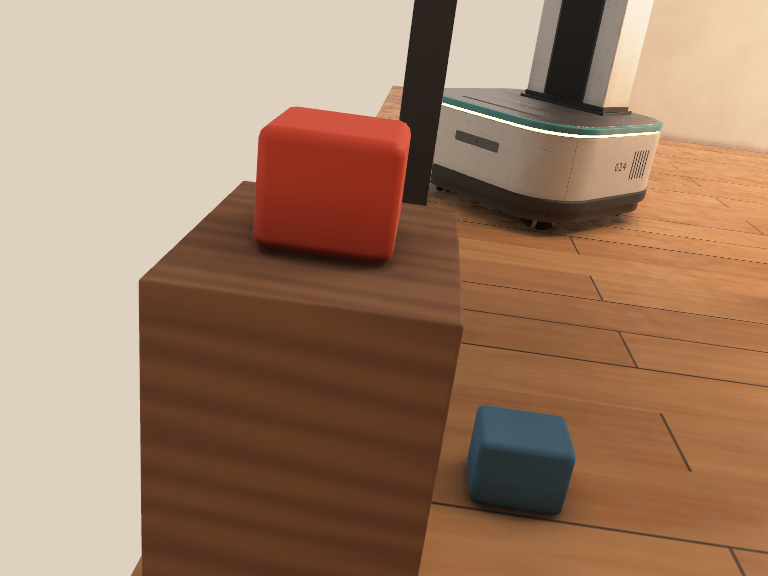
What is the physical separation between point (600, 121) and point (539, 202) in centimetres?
25.9

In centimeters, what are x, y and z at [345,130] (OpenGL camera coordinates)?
(-2.1, 8.6, -39.3)

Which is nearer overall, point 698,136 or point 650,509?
point 650,509

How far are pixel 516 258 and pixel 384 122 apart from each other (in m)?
1.124

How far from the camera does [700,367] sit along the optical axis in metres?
1.143

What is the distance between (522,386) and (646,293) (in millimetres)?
531

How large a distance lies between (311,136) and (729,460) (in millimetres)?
767

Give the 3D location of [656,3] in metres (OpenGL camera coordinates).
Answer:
(1.154, 1.205, -3.059)

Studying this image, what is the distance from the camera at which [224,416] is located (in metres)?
0.377

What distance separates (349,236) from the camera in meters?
0.397

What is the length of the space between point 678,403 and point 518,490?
0.392m

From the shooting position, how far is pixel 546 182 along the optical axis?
64.19 inches

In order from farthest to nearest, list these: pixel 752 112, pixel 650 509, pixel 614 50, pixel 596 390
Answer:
pixel 752 112
pixel 614 50
pixel 596 390
pixel 650 509

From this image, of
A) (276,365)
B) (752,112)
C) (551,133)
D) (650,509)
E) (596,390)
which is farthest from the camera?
(752,112)

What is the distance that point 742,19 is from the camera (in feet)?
10.030

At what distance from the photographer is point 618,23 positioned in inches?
68.13

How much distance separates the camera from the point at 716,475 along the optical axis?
87.3cm

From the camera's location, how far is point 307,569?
41.2 cm

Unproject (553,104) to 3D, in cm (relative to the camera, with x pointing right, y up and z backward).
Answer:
(44.2, 47.9, -188.3)

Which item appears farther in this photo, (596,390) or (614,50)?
(614,50)

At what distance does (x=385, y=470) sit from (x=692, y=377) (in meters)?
0.867

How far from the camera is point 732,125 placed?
10.575 feet

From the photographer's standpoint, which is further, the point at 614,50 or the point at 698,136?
the point at 698,136
